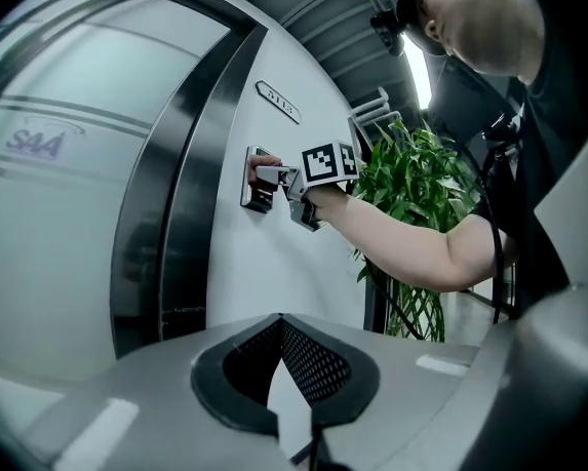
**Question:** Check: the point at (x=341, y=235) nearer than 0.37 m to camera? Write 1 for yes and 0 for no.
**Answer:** 0

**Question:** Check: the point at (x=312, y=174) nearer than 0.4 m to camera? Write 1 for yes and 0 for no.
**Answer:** 1

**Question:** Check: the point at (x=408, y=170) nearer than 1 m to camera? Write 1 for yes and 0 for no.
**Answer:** 1

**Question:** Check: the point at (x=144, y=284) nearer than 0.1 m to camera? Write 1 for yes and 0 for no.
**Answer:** 0

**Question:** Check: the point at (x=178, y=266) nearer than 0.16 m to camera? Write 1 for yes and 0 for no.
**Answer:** 0

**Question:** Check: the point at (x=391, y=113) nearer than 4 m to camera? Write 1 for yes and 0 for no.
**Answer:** 1

